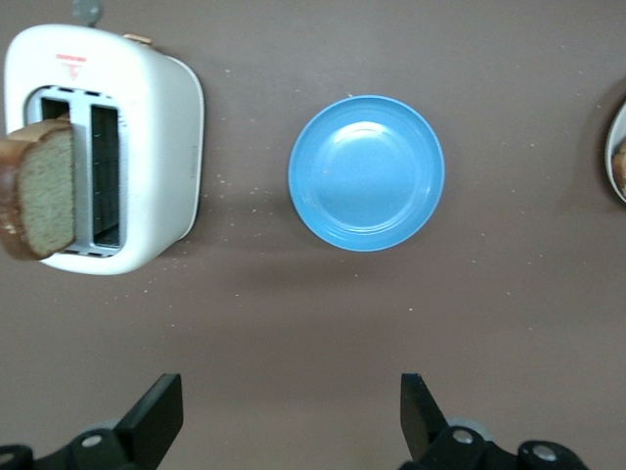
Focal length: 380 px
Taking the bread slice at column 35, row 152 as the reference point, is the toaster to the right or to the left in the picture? right
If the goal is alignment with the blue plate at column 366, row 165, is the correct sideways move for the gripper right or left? right
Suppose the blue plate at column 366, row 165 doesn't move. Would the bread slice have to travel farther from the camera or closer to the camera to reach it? farther
